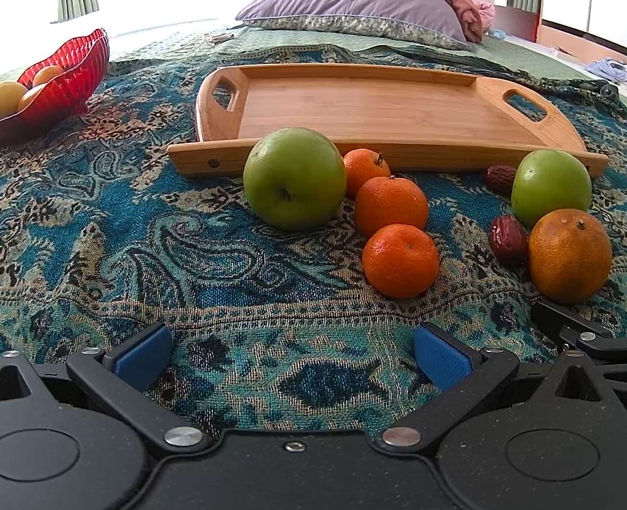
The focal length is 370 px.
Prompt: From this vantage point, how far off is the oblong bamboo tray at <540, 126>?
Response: Maybe 324 mm.

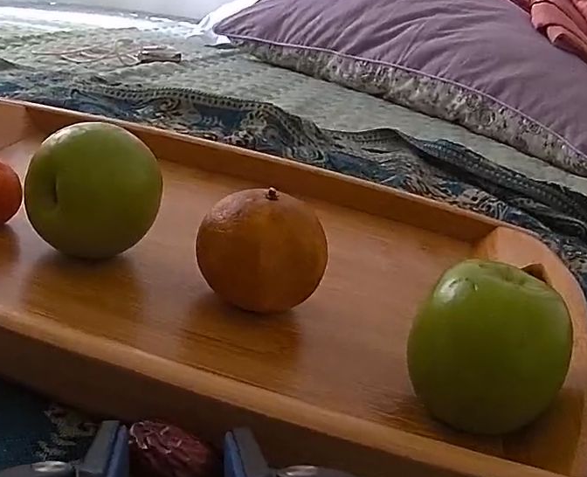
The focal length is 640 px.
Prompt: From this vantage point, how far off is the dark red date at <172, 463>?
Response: Maybe 154 mm.

